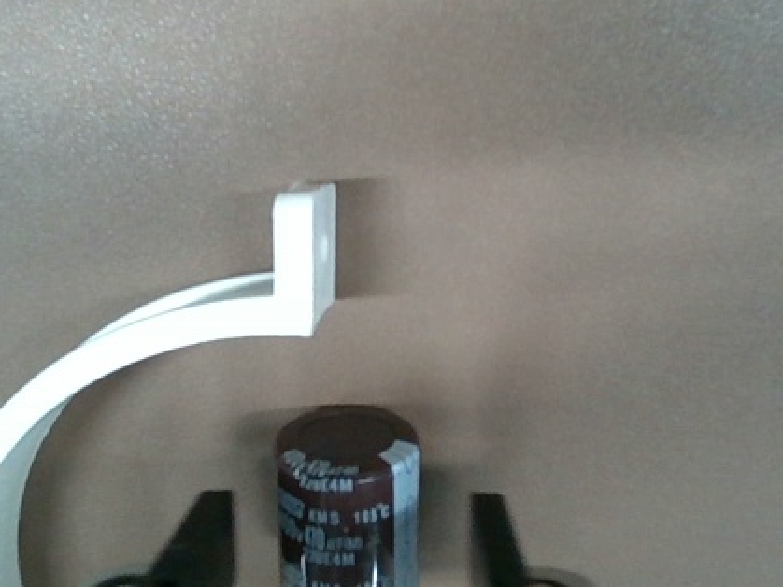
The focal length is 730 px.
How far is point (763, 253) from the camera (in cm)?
14.7
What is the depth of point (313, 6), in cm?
13.7
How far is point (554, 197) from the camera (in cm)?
14.6
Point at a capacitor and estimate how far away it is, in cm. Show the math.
Pixel: (348, 460)
Endpoints: (281, 538), (415, 538)
Size in the image = 415 - 281 = 134 px
True size ~ 2.6 cm
Distance from the camera = focal length * true size / size in the image = 730 * 2.6 / 134 = 14.2 cm
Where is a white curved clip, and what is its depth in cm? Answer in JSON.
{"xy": [283, 301], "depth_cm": 12.7}
